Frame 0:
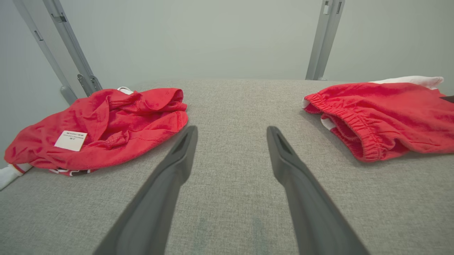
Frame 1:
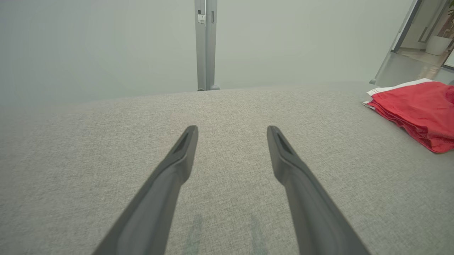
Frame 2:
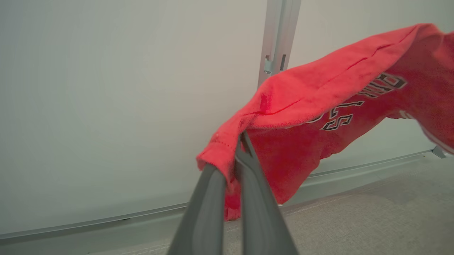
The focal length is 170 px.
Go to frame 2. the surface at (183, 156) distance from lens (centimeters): 41.8
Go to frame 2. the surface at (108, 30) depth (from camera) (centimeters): 26.5
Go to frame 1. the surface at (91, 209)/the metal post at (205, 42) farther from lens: metal post at (205, 42)
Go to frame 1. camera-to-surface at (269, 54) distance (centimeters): 70.3
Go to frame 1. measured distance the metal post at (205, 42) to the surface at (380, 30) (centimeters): 84.8
